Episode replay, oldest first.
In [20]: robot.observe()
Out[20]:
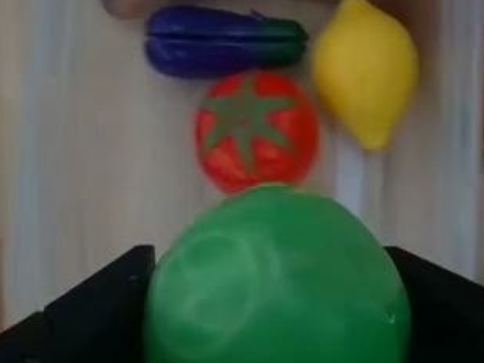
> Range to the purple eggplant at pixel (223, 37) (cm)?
22.3
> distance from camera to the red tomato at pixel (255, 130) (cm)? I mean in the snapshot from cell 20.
19.9
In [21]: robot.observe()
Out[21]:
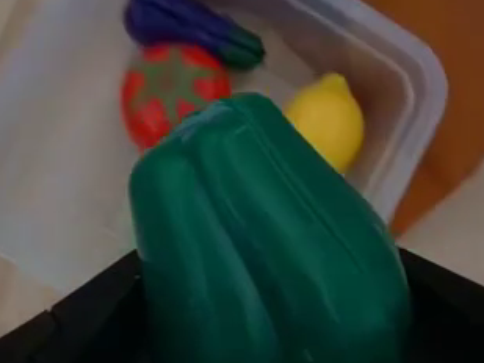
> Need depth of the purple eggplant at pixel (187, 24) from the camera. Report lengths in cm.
24.5
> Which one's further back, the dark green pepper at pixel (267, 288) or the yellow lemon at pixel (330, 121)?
yellow lemon
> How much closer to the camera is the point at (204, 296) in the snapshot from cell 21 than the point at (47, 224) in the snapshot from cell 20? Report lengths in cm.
19.5
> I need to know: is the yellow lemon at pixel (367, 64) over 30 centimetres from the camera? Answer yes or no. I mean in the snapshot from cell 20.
No.
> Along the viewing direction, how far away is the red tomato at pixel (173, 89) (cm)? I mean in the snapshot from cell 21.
22.4
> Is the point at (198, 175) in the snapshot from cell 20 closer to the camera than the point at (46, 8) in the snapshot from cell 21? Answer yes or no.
No.
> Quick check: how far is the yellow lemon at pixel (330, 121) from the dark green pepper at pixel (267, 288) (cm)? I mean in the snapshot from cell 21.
18.2
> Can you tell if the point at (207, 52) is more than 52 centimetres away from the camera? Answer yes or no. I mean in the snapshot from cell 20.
No.
